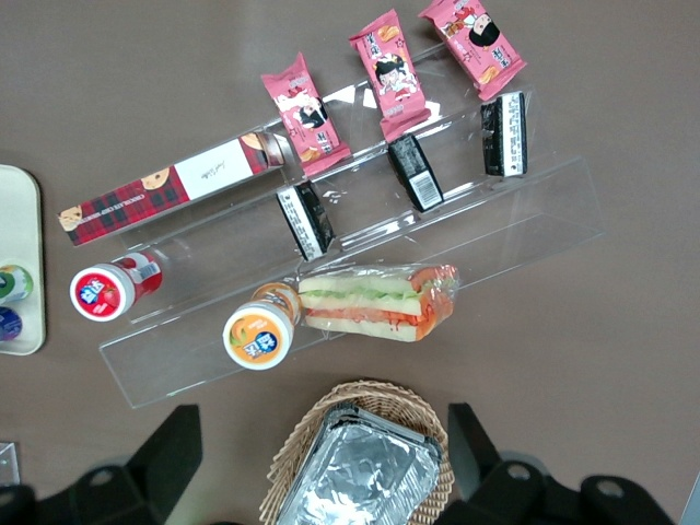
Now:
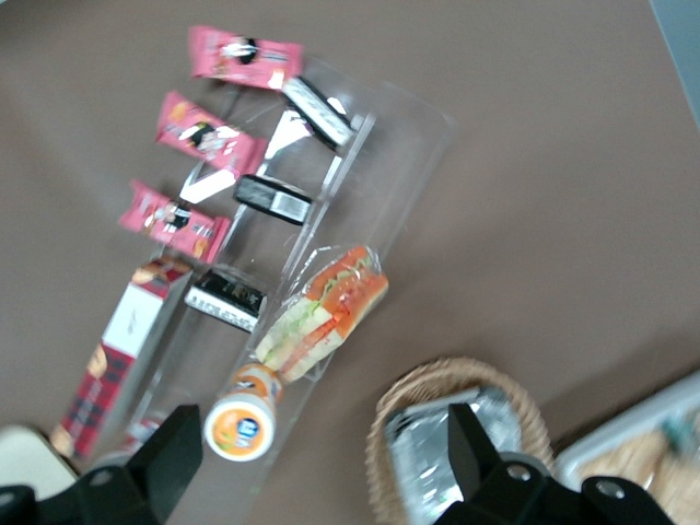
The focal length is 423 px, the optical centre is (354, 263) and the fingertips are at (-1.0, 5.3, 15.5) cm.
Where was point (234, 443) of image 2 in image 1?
[244, 346]
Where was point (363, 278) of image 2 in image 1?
[442, 295]
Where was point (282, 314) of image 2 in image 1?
[362, 273]
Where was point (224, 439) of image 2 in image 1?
[239, 336]
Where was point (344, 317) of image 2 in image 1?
[424, 322]
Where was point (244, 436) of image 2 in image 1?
[257, 346]
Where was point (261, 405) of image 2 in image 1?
[289, 331]
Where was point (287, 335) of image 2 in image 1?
[356, 294]
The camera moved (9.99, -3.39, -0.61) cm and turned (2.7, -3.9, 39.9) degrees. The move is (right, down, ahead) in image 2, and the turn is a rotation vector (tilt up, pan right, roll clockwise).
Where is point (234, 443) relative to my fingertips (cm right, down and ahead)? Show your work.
Match in image 1: (244, 346)
Lens distortion: small
Without the rotation = (244, 346) rotated by (-2.7, 3.9, -39.9) degrees = (356, 407)
Disparity in x = 356 - 234 = 122 px
Pixels from centre = 356 - 354 = 2 px
Depth = (focal length × move right - pixels from centre × move ahead) / disparity = (423 × 9.99 - 2 × (-0.61)) / 122 = (4225.77 - (-1.22)) / 122 = 4226.99 / 122 = 34.6 cm
Right of the camera ≈ -10.0 cm
Down from the camera ≈ 14.9 cm
Offset = (right, down, depth) - fingertips = (-10.0, 14.9, 34.6) - (-1.0, 5.3, 15.5) = (-9.0, 9.6, 19.1) cm
Between the fingers? no
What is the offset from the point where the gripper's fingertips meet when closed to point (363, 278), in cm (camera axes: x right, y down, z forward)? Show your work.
Match in image 1: (442, 295)
Lens distortion: small
Without the rotation = (442, 295) rotated by (-2.7, 3.9, -39.9) degrees = (477, 239)
Disparity in x = 477 - 363 = 114 px
Pixels from centre = 477 - 354 = 123 px
Depth = (focal length × move right - pixels from centre × move ahead) / disparity = (423 × 9.99 - 123 × (-0.61)) / 114 = (4225.77 - (-75.03)) / 114 = 4300.8 / 114 = 37.7 cm
Right of the camera = (x - centre x) × depth / focal length = (363 - 354) × 37.7 / 423 = 0.8 cm
Down from the camera = (y - centre y) × depth / focal length = (278 - 263) × 37.7 / 423 = 1.3 cm
Offset = (right, down, depth) - fingertips = (0.8, 1.3, 37.7) - (-1.0, 5.3, 15.5) = (1.8, -4.0, 22.2) cm
Between the fingers? no
